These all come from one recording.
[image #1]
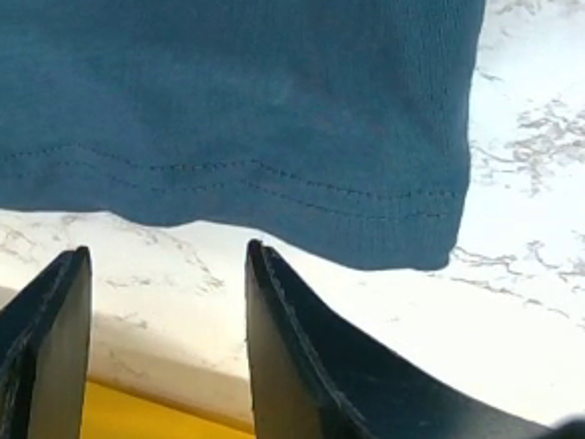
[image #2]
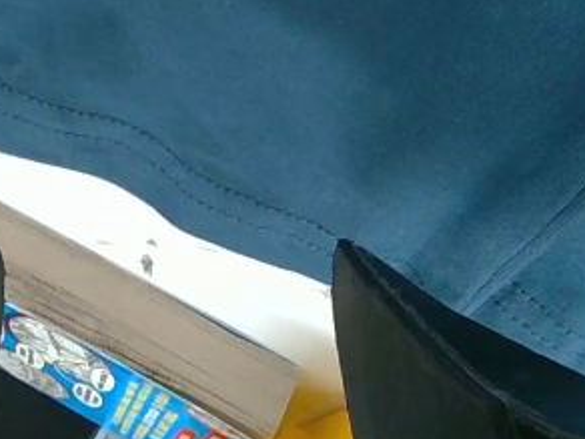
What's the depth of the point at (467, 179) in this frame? 0.155 meters from the camera.
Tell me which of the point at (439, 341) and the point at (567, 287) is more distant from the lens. The point at (567, 287) is further away.
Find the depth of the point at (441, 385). I'd estimate 0.093 meters.
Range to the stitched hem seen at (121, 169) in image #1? I'd estimate 0.207 meters.
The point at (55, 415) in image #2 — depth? Somewhere near 0.379 meters.
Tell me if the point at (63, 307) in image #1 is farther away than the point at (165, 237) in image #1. no
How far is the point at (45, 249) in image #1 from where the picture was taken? 0.250 meters from the camera.
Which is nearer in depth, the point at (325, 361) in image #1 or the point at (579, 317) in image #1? Should be the point at (325, 361) in image #1.
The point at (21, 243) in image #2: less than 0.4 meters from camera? yes
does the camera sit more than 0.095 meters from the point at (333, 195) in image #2 yes
